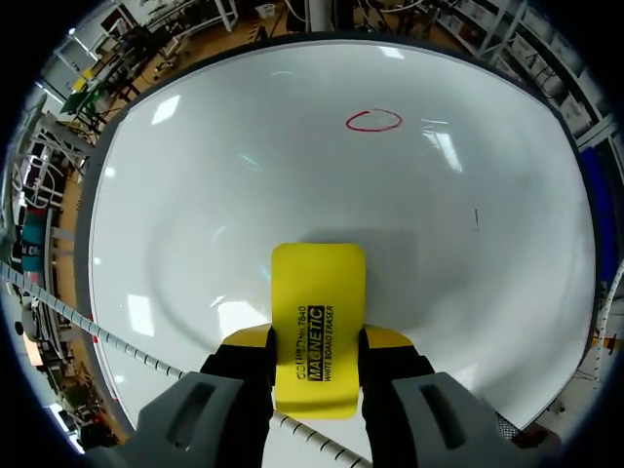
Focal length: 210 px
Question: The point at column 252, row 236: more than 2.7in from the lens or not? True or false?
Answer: true

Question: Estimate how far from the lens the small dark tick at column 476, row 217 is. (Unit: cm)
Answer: 12.6

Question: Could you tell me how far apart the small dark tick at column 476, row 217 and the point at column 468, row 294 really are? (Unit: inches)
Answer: 2.4

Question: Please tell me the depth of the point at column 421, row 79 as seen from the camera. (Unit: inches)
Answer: 5.9

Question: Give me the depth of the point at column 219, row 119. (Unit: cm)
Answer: 15.5

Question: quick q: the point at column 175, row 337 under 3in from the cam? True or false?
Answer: false

